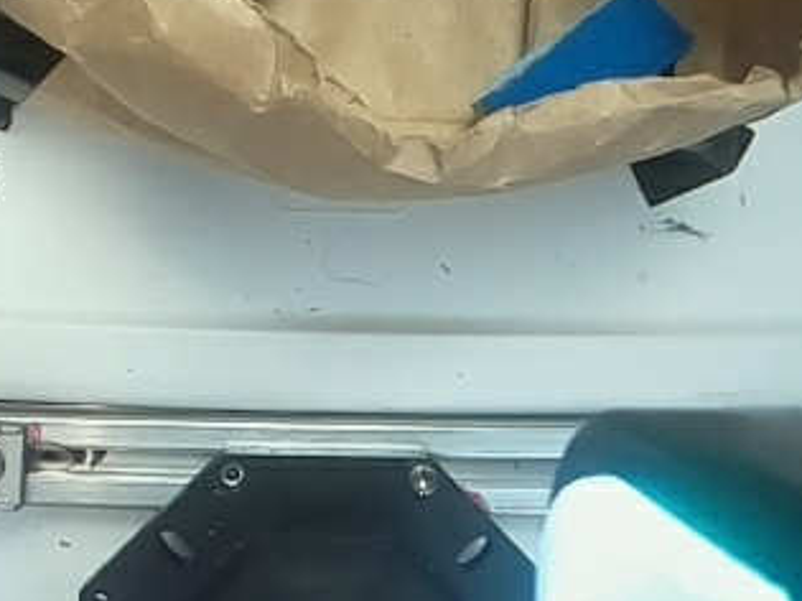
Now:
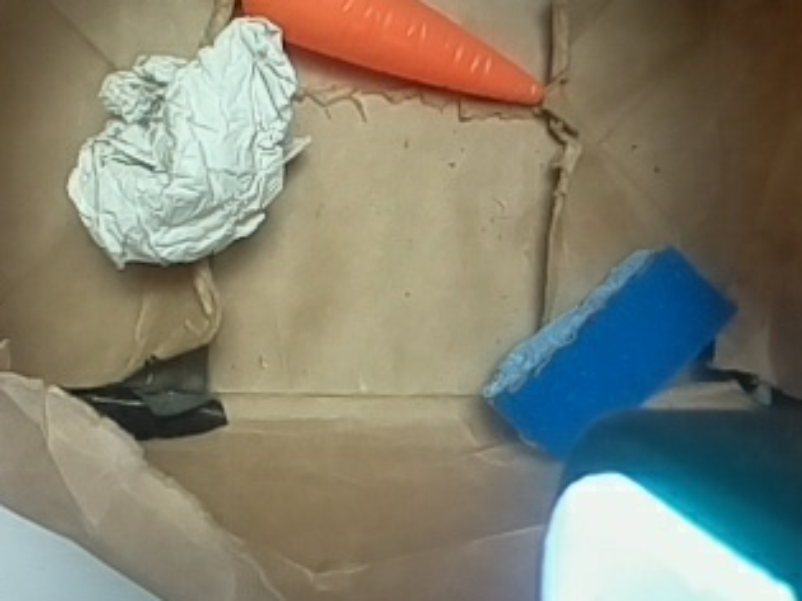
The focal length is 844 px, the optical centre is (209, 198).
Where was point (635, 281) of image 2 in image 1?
[605, 9]
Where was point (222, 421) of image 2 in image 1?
hidden
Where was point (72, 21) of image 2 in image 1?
out of view
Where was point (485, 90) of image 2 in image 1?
out of view
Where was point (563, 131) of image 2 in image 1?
out of view
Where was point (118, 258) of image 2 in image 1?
out of view
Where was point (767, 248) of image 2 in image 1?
out of view
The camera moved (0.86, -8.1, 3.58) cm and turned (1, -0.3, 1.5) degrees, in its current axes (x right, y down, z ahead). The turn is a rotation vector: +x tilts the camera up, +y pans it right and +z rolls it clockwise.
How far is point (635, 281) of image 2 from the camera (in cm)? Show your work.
In image 1: (605, 9)
Lens distortion: too large to triangulate
Depth by eye: about 22.5 cm
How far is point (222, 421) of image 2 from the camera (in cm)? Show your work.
In image 1: hidden, so can't triangulate
Depth by eye: about 24.1 cm
